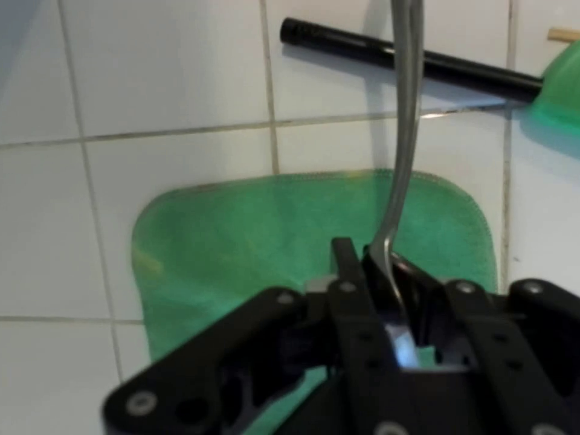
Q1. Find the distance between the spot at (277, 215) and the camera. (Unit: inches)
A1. around 9.3 inches

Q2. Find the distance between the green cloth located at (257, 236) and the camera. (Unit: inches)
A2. around 9.5 inches

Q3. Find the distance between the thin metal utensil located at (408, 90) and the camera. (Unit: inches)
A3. around 5.7 inches

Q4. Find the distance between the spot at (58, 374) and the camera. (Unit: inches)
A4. around 11.7 inches

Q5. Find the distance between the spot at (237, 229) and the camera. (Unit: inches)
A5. around 9.5 inches

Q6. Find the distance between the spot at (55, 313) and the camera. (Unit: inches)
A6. around 11.3 inches

